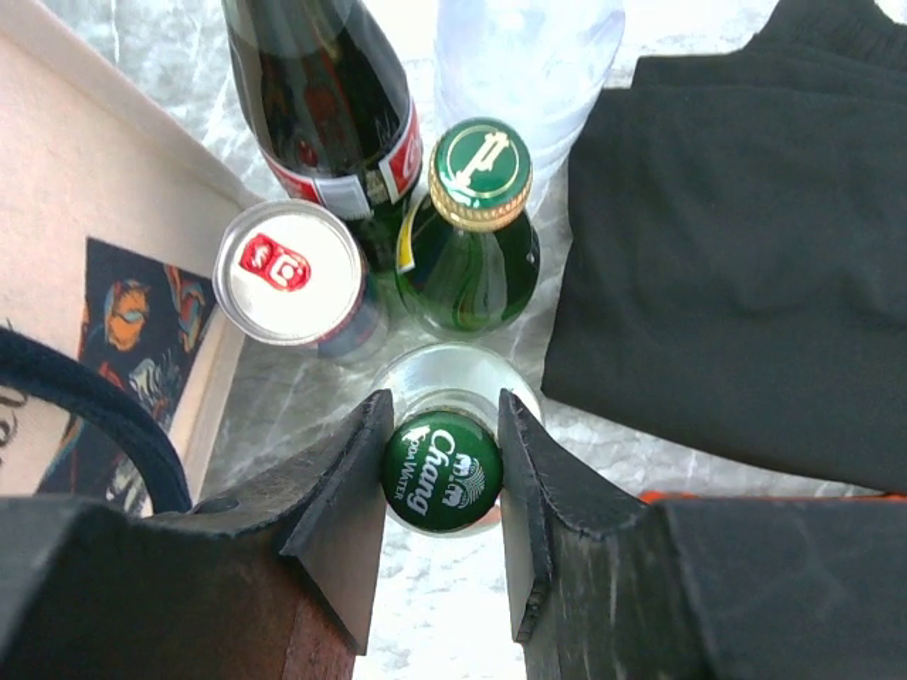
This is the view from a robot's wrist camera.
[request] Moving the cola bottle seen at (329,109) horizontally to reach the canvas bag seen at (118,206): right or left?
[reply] Left
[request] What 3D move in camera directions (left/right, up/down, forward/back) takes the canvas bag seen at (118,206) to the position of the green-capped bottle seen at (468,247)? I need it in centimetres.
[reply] 11.7 centimetres to the right, 1.3 centimetres down and 0.5 centimetres forward
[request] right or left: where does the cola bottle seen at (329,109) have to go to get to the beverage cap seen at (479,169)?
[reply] Right
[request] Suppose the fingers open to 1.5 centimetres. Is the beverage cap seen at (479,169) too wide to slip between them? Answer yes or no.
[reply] Yes
